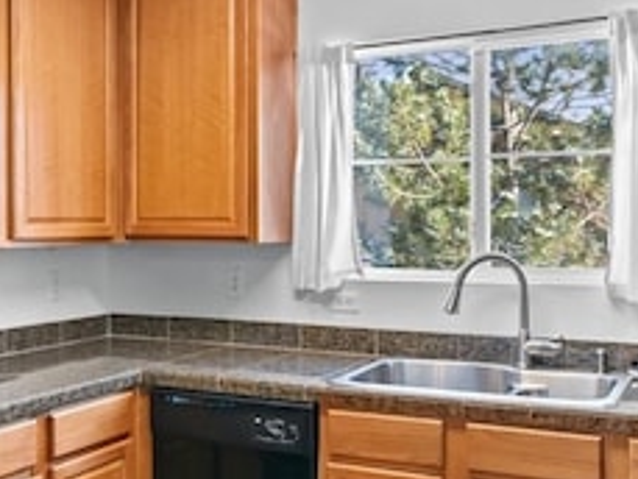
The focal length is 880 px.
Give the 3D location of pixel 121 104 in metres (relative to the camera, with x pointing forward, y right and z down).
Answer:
(3.28, -0.75, -0.51)

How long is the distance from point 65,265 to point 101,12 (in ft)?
3.23

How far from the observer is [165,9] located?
10.5 feet

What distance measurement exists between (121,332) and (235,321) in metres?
0.53

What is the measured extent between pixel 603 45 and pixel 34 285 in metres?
2.17

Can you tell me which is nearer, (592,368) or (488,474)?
(488,474)

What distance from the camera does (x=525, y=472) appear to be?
2361 mm

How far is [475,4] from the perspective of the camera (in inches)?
120

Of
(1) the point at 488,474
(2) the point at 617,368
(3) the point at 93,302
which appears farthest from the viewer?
(3) the point at 93,302

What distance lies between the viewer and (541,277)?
2982 mm

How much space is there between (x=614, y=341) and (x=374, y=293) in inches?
32.2

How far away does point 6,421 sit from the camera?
2348 millimetres

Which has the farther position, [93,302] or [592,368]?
[93,302]

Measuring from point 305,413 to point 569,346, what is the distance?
0.90 metres

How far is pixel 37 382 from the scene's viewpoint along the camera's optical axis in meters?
2.61

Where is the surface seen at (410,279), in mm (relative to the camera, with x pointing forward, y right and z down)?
(3155, 318, 142)

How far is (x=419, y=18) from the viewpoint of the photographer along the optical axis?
3.14 meters

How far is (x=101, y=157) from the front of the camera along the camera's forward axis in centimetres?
320

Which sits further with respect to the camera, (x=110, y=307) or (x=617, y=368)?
(x=110, y=307)

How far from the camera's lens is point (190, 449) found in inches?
109

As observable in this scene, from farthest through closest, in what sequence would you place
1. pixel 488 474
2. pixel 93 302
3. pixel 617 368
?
pixel 93 302, pixel 617 368, pixel 488 474

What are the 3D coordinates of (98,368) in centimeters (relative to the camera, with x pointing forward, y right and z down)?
(286, -73, 43)

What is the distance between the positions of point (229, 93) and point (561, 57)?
1.13 meters
